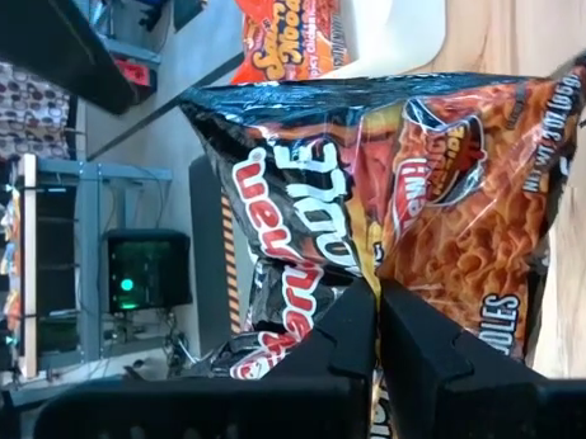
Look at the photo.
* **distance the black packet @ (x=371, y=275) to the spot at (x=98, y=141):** 3.94 meters
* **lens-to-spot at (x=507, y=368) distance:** 0.06 meters
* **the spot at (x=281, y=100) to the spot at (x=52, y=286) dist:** 2.33 meters
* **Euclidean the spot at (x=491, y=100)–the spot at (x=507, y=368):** 0.08 meters
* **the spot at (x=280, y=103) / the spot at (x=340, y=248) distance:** 0.04 meters
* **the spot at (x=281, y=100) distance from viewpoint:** 0.12 meters
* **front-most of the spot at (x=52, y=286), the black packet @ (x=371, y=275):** the black packet @ (x=371, y=275)
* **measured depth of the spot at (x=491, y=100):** 0.11 meters
